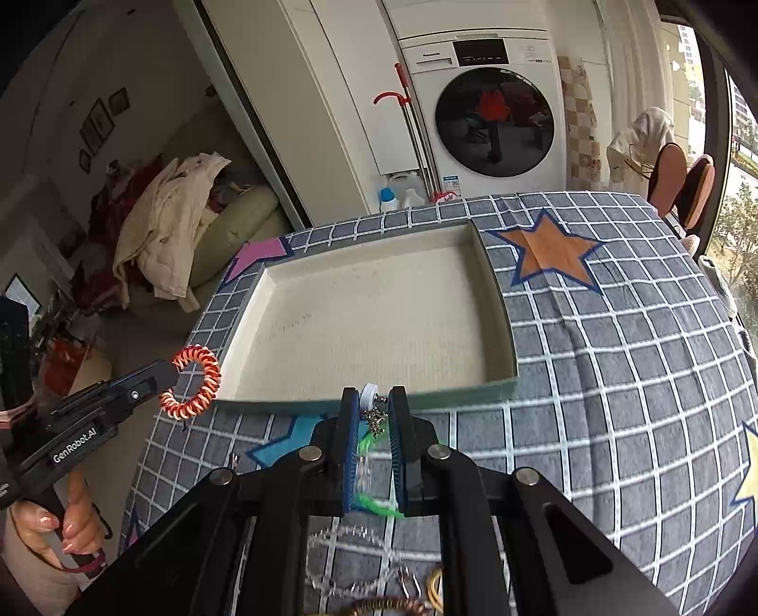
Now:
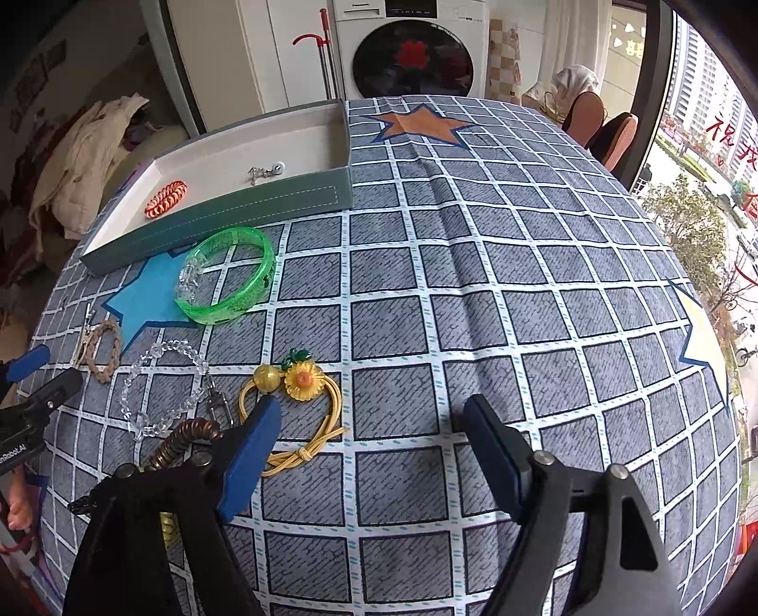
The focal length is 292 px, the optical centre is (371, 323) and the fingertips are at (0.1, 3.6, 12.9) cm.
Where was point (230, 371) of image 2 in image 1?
[416, 557]
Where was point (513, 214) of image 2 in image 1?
[639, 394]
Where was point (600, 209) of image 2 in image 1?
[704, 356]
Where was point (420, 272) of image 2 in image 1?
[567, 476]
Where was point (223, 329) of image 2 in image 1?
[406, 522]
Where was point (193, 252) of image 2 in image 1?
[362, 440]
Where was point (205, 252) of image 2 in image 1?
[374, 439]
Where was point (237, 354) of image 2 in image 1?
[421, 544]
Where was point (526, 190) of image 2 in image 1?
[650, 352]
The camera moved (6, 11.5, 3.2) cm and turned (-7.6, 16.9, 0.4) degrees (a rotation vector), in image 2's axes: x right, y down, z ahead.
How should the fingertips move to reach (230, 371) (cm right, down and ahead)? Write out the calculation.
Same point in image 1: (416, 557)
Lens distortion: too large to triangulate
Estimated depth: about 14.3 cm
Right of the camera: about -7.6 cm
Down from the camera: about 2.6 cm
From the fingertips = (right, down, depth) - fingertips = (-7.6, 2.6, 14.3) - (0.1, 3.6, 12.9) = (-7.7, -1.0, 1.4) cm
Is that point where the fingertips would close? no
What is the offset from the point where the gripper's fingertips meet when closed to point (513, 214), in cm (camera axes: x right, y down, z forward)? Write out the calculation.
Same point in image 1: (639, 394)
Lens distortion: too large to triangulate
Estimated depth: about 19.1 cm
Right of the camera: about 10.8 cm
Down from the camera: about -8.2 cm
From the fingertips = (right, down, depth) - fingertips = (10.8, -8.2, 19.1) - (0.1, 3.6, 12.9) = (10.7, -11.8, 6.2) cm
Is that point where the fingertips would close? no
